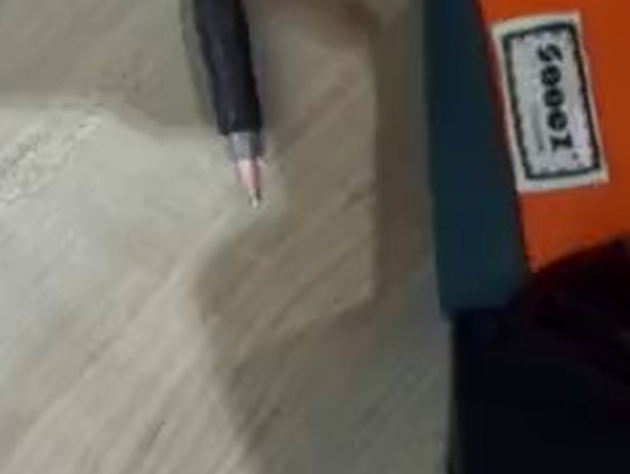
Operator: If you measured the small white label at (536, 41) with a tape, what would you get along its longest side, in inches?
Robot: 1.2 in
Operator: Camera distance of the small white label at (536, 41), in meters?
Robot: 0.171 m
